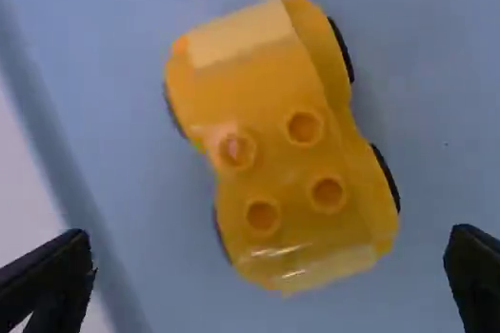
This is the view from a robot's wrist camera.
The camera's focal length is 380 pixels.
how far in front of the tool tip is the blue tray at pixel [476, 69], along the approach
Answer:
6.7 cm
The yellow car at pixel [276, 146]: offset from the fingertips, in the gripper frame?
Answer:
right by 0.2 cm; up by 2.1 cm; forward by 1.6 cm
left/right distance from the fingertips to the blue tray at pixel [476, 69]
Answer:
right by 8.0 cm
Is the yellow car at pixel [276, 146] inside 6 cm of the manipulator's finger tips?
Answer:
yep
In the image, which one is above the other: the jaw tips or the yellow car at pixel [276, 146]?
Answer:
the yellow car at pixel [276, 146]
